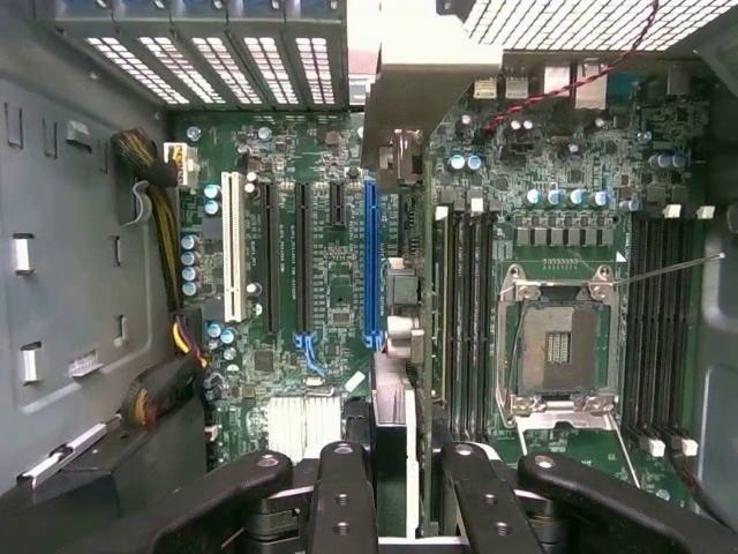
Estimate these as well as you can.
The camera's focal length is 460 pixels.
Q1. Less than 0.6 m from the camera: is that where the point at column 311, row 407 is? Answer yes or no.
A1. Yes.

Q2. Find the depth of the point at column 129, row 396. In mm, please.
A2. It's roughly 213 mm from the lens.

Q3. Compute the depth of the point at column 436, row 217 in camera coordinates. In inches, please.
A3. 10.1 in from the camera.

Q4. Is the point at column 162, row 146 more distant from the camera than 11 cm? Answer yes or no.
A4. Yes.

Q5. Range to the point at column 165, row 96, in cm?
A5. Around 24.0 cm.

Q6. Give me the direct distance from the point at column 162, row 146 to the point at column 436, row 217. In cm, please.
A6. Looks like 16.4 cm.

